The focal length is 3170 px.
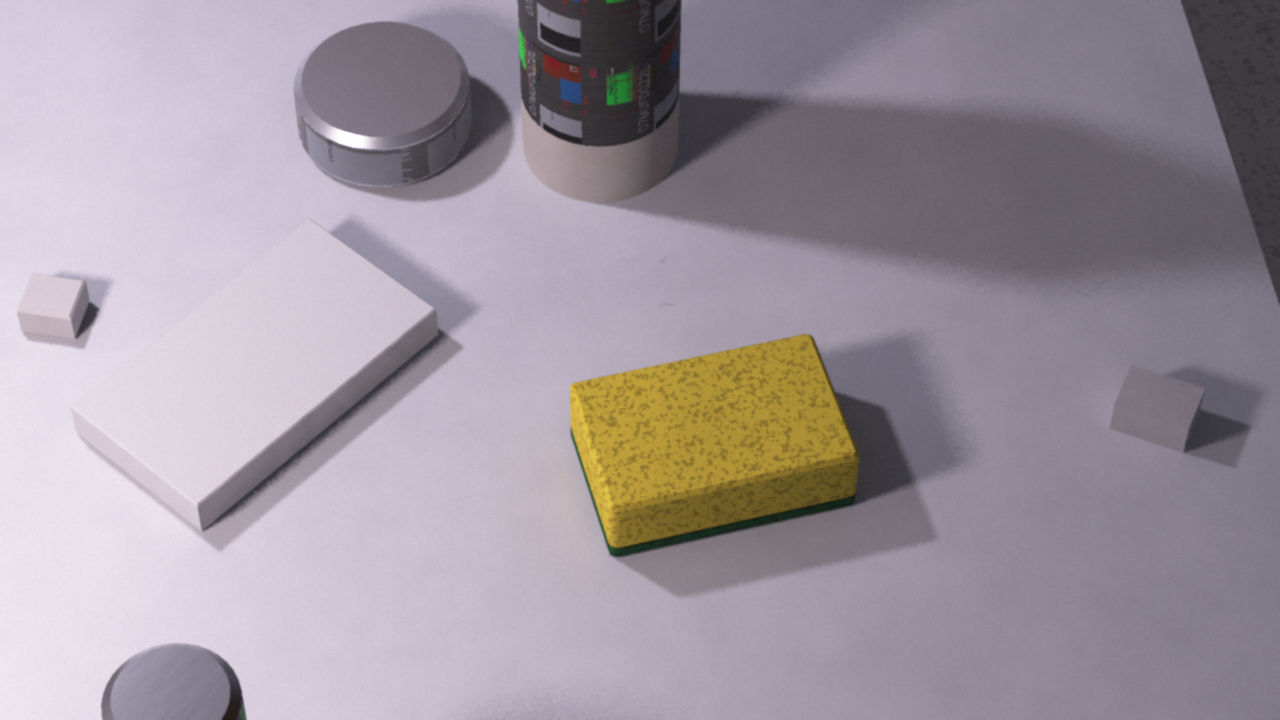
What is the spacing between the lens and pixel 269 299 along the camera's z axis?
57.56 inches

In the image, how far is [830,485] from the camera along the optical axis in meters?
1.40

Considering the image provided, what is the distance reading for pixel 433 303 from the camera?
1.49m

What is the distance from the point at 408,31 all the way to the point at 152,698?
18.28 inches

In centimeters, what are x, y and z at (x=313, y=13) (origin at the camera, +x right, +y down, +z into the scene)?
(-16.6, -17.6, 160.6)

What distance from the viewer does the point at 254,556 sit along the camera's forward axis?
4.581 ft

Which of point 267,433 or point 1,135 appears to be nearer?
point 267,433

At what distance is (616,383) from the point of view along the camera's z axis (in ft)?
4.63

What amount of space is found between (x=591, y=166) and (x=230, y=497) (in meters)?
0.24

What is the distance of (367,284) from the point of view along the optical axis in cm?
146.8

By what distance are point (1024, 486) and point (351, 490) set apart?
30.2cm

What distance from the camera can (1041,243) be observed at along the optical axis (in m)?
1.51

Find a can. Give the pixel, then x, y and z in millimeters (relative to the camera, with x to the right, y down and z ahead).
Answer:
(383, 103), at (-123, -123, 1519)

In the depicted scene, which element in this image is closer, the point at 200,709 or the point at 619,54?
the point at 200,709

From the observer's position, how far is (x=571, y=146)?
149.9cm

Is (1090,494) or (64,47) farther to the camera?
(64,47)

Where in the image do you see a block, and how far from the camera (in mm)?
[53, 305], 1464 mm

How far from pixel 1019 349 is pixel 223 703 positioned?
456 mm

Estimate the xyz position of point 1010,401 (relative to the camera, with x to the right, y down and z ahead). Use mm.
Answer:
(170, 19, 1453)
